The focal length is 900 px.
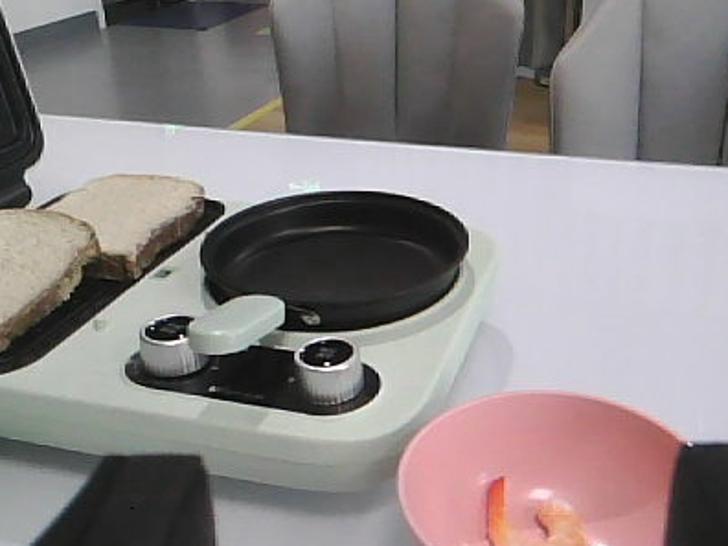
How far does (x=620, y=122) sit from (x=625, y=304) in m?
0.729

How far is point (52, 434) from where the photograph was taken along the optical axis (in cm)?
46.8

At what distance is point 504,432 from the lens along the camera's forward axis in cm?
42.7

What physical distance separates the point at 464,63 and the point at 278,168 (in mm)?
956

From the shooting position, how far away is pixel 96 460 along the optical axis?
49.6 centimetres

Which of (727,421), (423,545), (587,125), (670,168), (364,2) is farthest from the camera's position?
(364,2)

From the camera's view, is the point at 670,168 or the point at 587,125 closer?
the point at 670,168

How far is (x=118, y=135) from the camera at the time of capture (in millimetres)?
1026

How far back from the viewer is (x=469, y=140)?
182.9 cm

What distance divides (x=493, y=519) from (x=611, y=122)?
3.236 feet

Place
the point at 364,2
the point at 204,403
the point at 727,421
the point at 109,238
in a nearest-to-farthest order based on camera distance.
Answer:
the point at 204,403, the point at 727,421, the point at 109,238, the point at 364,2

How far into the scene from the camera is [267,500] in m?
0.462

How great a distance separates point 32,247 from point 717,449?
20.19 inches

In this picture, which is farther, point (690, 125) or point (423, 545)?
point (690, 125)

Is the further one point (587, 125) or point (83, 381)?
point (587, 125)

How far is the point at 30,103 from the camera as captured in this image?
70.1cm

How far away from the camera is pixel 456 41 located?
1780mm

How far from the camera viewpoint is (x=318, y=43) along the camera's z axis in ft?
5.885

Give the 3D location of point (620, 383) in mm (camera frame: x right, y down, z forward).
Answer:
(156, 67, 542)

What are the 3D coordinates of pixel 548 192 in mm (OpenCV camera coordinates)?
(170, -75, 825)

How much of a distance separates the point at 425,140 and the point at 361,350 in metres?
1.455

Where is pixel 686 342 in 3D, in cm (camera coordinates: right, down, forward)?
(21.1, 4.6, 58.3)

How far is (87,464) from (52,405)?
5.3 centimetres
